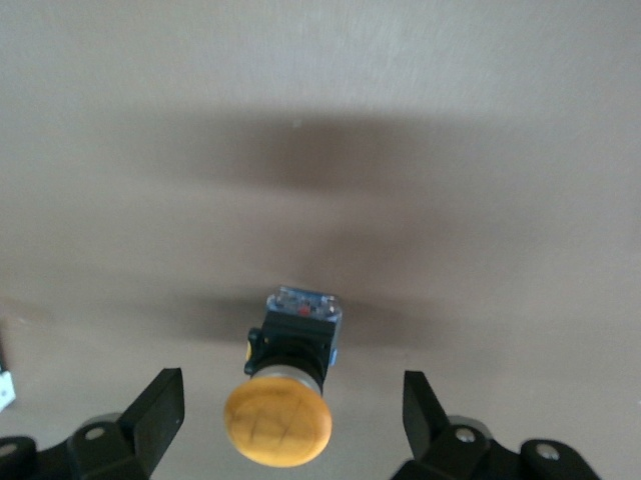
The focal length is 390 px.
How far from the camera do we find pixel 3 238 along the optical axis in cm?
20.7

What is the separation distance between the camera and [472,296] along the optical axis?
0.651ft

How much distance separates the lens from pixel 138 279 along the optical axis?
20.9 cm

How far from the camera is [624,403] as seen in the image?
0.698 feet

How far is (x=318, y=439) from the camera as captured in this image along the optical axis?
134 mm

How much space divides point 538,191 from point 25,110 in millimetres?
246

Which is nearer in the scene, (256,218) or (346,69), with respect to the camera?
(346,69)

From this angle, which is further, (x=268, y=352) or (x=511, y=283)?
(x=511, y=283)

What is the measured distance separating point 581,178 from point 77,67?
0.236m

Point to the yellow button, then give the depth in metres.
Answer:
(276, 425), 0.133 metres

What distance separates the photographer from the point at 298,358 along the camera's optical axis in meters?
0.156

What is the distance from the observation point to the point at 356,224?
0.625ft

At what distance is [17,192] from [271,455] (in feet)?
0.600

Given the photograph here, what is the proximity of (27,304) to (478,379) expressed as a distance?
0.259 metres

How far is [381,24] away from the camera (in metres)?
0.161

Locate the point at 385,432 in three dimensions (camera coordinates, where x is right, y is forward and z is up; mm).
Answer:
(37, 232, -115)

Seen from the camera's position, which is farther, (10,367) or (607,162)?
(10,367)

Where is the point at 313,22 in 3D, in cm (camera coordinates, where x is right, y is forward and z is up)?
(-0.4, 16.3, 9.3)
